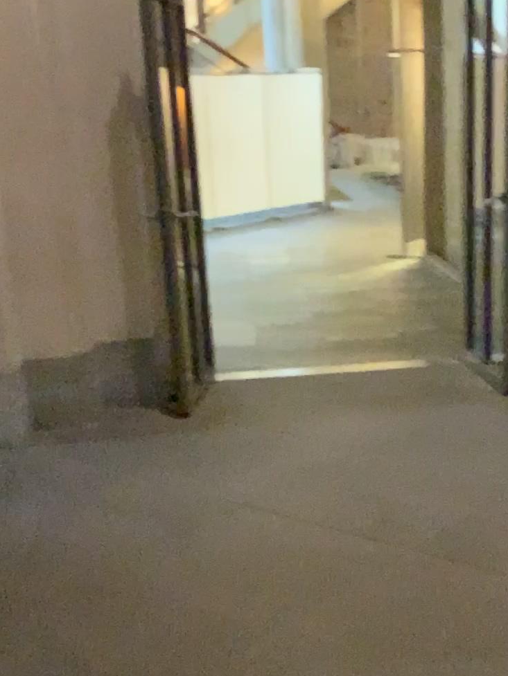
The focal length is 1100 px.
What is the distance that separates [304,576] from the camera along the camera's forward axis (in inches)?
145

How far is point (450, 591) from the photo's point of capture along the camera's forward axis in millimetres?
3493

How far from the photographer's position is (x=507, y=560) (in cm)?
370

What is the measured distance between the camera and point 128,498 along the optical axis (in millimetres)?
4562
